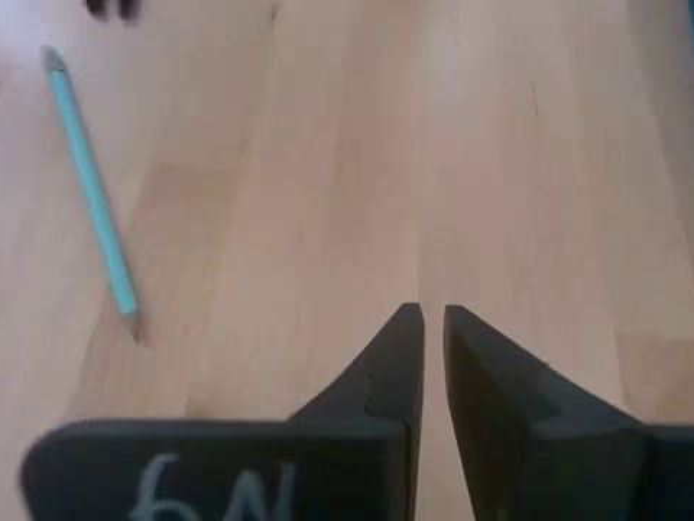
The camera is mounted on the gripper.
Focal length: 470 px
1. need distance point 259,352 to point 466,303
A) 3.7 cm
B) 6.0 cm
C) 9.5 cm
C)
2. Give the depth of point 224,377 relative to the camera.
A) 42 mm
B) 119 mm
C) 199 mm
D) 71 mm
C)
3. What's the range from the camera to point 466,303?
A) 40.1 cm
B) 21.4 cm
B)
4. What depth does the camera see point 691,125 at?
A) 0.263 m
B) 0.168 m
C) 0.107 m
A)
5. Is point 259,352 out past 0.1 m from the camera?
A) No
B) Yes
B)
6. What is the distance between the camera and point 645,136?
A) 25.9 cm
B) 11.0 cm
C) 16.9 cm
A)
